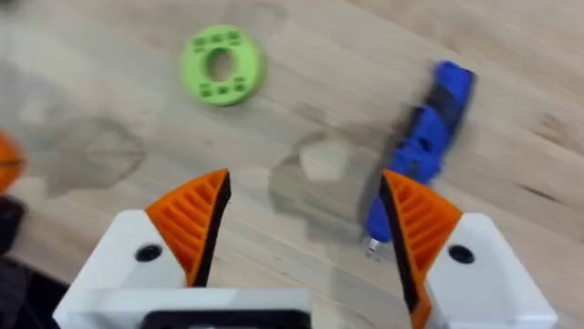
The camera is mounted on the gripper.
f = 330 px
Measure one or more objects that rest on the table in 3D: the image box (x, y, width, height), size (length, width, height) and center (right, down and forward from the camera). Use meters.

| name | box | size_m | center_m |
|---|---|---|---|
| green plastic ring | [180, 25, 82, 80] | [0.088, 0.085, 0.021] | [-0.080, -0.111, 0.380] |

